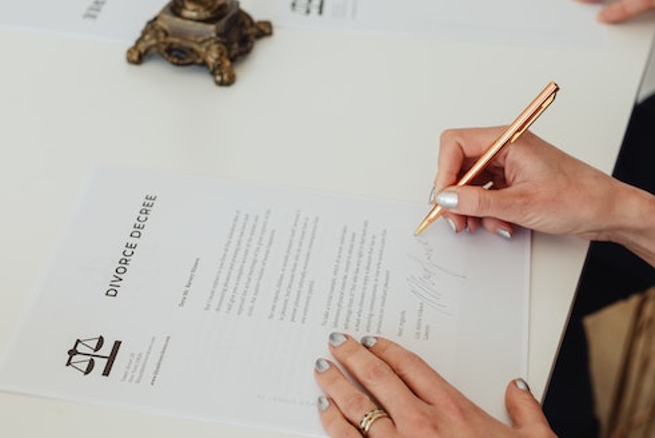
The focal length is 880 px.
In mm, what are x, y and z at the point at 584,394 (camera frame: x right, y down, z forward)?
(449, 306, 1529)

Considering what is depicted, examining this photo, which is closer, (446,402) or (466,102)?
(446,402)

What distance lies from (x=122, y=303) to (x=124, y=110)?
0.30m

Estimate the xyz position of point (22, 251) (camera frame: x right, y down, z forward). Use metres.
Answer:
(-0.29, 0.03, 0.83)

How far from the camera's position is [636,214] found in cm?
88

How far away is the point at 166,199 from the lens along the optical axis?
88 centimetres

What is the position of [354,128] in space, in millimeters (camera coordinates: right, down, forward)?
(30, -100, 977)

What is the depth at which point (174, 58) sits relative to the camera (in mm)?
1042

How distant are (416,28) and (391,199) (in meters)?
0.32

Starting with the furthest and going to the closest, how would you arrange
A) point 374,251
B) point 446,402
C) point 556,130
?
1. point 556,130
2. point 374,251
3. point 446,402

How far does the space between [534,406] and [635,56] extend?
1.84ft

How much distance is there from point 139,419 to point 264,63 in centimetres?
51

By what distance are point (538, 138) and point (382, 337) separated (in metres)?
0.26

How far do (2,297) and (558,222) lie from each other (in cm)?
52

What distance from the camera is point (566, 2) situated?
1153mm

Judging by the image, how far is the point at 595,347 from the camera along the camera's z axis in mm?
1864

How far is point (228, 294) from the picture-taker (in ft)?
2.59

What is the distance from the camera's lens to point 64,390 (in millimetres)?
718

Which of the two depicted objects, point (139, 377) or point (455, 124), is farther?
point (455, 124)

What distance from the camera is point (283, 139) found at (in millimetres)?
962

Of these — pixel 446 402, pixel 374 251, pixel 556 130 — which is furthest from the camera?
pixel 556 130

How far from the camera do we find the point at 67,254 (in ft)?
2.71

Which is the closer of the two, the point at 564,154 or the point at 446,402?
the point at 446,402
